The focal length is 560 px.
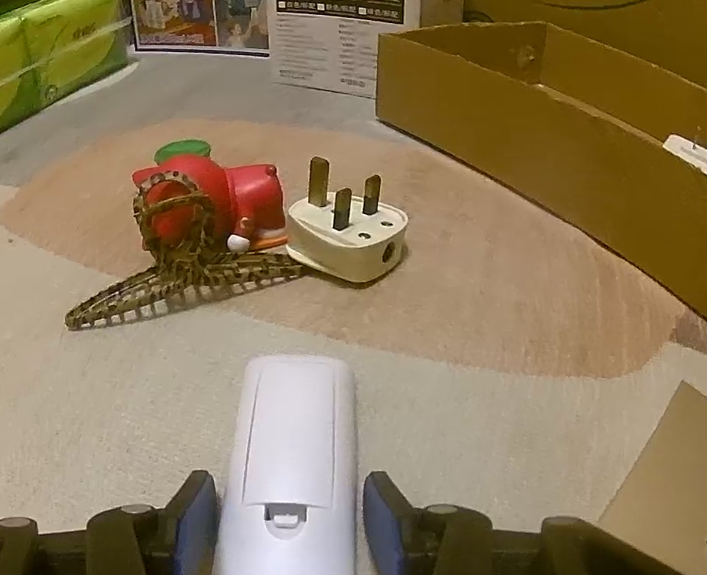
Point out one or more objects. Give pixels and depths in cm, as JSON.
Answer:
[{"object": "red toy", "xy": [224, 191], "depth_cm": 24.4}, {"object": "white remote", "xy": [287, 497], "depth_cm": 13.4}, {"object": "cream three-pin plug", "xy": [350, 236], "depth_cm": 23.2}, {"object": "woven clip", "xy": [178, 280], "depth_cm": 22.4}]

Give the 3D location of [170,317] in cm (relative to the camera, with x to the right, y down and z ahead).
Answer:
(-7.6, 1.2, 22.1)

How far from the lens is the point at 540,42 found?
0.463 meters

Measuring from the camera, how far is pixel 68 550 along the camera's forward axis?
8.2cm

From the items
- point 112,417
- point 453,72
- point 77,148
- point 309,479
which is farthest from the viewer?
point 77,148

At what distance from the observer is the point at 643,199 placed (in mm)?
248

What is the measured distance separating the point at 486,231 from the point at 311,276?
0.323 ft

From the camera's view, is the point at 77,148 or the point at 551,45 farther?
the point at 551,45

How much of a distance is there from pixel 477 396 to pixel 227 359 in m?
0.094

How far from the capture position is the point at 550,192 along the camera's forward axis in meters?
0.296

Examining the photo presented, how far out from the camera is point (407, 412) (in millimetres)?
189

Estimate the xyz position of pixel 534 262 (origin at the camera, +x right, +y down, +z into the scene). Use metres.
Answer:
(0.089, -0.013, 0.264)

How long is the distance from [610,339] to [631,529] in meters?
0.102

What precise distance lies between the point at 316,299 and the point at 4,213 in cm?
20.9

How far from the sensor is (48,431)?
17.1cm

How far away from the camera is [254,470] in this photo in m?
0.140

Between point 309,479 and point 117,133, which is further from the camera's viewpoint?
point 117,133

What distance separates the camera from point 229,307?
227 millimetres
